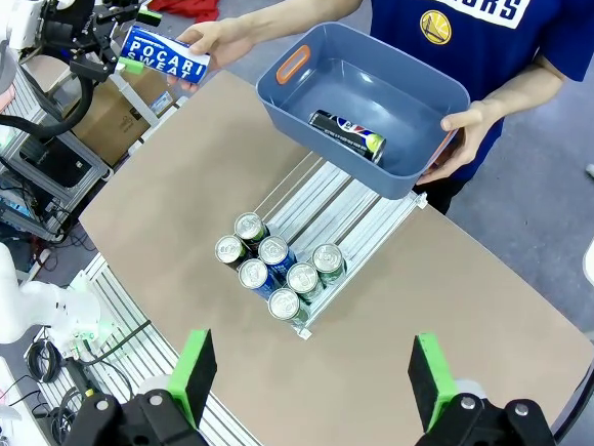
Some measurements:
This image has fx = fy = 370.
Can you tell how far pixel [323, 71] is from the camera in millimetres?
619 mm
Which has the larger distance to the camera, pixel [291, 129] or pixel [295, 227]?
pixel [295, 227]
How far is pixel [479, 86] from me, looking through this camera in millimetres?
571 mm
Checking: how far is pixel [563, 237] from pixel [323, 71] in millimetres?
1589 mm
